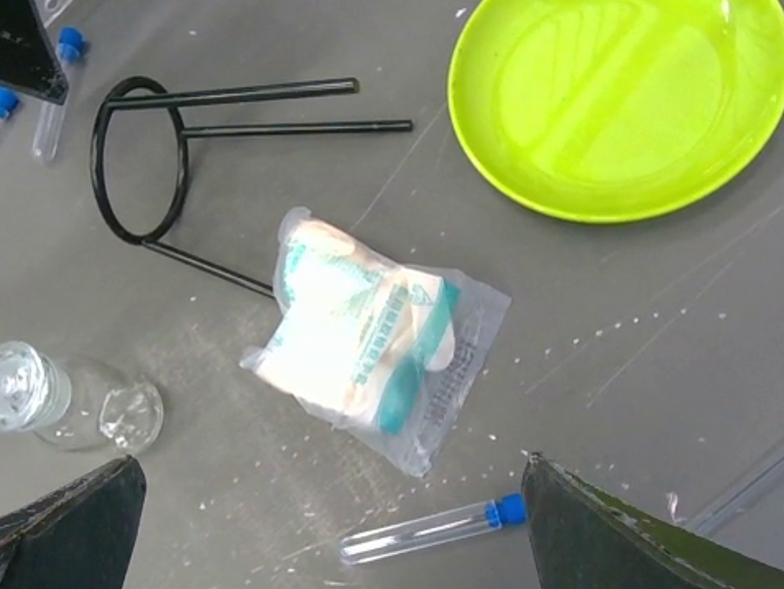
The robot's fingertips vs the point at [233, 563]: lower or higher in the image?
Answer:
higher
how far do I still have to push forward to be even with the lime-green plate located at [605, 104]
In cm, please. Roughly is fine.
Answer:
23 centimeters
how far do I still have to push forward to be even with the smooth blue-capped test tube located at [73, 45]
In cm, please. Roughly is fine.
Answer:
34 centimeters
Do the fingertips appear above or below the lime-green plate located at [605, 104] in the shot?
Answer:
below
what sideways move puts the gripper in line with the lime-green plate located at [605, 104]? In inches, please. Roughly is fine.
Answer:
5 inches right
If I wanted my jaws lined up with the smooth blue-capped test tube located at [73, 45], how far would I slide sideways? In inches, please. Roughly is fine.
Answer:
7 inches left
